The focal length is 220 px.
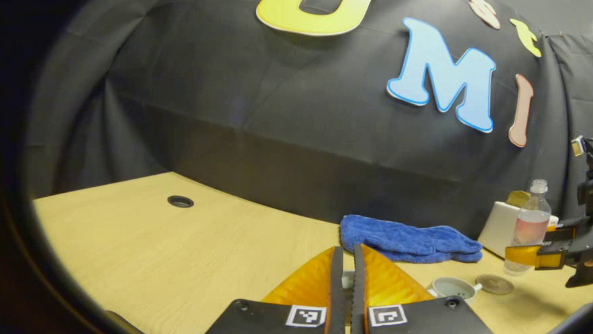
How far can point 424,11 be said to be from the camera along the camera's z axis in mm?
431

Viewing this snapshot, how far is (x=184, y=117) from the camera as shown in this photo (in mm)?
505

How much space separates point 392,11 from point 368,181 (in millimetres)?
604

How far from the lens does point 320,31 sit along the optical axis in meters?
0.440

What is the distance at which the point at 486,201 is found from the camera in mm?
480

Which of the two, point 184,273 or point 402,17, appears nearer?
point 184,273

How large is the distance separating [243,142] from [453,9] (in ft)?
2.926

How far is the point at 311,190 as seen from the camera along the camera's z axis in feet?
1.725

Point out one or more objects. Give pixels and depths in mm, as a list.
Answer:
- tabletop [184, 255]: 238 mm

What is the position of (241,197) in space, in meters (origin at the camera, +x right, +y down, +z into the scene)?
(-0.149, 0.090, 0.552)

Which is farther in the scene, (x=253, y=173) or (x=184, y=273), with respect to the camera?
(x=253, y=173)

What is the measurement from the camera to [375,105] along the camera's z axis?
0.480 m

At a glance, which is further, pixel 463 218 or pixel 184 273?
pixel 463 218

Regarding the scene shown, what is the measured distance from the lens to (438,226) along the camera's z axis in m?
0.502

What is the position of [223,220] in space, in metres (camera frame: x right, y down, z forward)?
(-0.145, 0.116, 0.386)

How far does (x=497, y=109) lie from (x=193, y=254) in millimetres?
878

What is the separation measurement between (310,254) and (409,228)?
0.960 ft

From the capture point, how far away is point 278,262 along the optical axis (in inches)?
11.66
